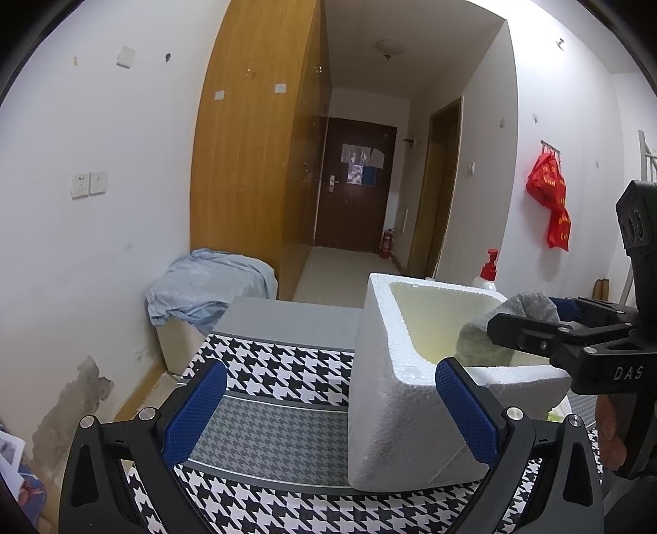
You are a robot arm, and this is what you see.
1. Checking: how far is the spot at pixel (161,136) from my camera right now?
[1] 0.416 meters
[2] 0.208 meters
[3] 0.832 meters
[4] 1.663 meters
[3] 0.832 meters
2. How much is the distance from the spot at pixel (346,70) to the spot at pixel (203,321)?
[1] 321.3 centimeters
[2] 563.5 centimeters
[1] 321.3 centimeters
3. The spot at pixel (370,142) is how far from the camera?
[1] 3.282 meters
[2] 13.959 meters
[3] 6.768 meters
[1] 3.282 meters
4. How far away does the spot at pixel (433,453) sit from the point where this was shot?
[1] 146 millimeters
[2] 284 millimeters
[1] 146 millimeters
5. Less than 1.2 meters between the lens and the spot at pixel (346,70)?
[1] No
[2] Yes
[1] No
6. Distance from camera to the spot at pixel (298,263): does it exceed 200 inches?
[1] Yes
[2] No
[2] No
